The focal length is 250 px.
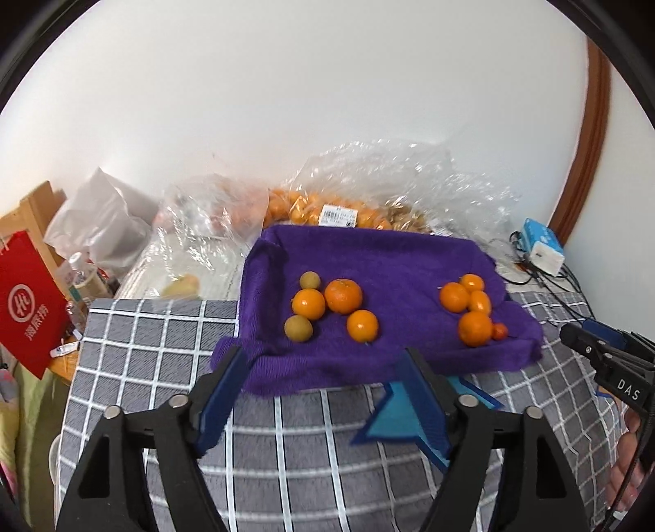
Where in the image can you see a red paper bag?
(28, 303)

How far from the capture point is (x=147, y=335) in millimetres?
225

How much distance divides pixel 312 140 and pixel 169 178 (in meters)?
0.314

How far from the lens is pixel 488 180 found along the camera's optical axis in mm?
373

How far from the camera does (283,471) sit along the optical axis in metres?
0.159

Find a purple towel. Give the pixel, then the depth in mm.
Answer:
(389, 258), 357 mm

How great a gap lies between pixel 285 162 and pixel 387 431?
452mm

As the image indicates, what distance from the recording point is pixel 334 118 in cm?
37.5

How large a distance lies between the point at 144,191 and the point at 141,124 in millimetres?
161

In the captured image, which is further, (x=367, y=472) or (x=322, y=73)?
(x=322, y=73)

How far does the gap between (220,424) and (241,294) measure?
0.190m

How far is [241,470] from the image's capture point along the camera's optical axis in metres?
0.153

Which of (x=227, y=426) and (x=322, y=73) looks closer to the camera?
(x=227, y=426)

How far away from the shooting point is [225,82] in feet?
1.027

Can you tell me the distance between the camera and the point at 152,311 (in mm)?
242

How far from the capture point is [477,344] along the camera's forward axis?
23.4 cm

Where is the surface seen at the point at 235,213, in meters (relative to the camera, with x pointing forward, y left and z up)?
(0.330, 0.125, 0.100)

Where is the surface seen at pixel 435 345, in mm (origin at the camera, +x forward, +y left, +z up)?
(254, -124, -68)

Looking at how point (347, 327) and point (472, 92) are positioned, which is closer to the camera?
point (347, 327)

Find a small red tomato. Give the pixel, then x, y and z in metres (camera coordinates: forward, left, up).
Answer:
[499,331], at (0.250, -0.216, -0.058)
